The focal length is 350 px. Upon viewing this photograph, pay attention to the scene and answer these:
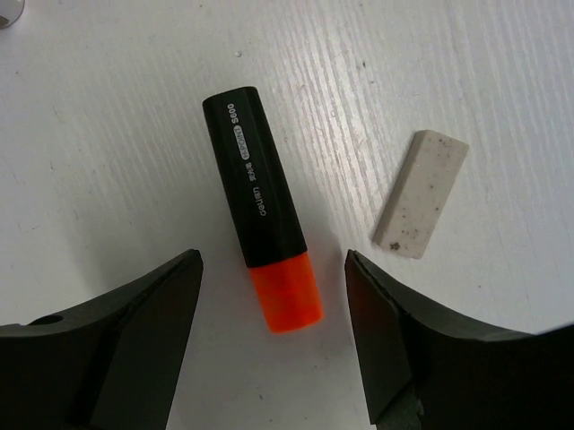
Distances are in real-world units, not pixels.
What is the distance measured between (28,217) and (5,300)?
1.66 inches

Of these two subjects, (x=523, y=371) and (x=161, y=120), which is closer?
(x=523, y=371)

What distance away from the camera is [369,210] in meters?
0.161

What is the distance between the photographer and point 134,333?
0.280ft

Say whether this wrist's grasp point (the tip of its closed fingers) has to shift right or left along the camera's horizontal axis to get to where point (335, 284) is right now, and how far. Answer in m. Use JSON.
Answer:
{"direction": "right", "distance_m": 0.029}

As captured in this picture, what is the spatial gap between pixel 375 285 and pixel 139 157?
0.376 feet

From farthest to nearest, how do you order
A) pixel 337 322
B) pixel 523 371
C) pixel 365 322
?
pixel 337 322
pixel 365 322
pixel 523 371

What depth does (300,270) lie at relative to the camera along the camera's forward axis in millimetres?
150

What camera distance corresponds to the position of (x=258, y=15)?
0.483ft

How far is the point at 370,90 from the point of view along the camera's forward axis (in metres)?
0.153

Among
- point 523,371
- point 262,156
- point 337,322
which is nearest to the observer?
point 523,371

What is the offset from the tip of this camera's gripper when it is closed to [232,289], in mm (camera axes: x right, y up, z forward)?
(-19, -16, 16)

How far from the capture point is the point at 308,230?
162 mm

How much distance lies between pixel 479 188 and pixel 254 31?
0.402 ft

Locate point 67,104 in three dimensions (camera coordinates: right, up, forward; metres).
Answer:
(-0.095, 0.050, 0.150)

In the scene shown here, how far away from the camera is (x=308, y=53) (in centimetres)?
15.0

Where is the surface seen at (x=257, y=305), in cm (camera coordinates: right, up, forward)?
(-1.4, -4.1, 16.7)

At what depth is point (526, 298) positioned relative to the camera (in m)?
0.170

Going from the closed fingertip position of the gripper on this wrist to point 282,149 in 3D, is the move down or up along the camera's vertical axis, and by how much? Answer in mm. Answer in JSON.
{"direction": "up", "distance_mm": 48}

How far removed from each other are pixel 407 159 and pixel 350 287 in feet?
0.205

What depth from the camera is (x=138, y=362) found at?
88mm

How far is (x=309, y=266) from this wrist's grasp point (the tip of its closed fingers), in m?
0.018

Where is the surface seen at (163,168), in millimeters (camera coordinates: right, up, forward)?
(-55, 23, 156)

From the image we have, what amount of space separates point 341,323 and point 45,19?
0.186 metres

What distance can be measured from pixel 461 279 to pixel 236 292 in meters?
0.108

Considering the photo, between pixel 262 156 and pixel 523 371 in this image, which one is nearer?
pixel 523 371
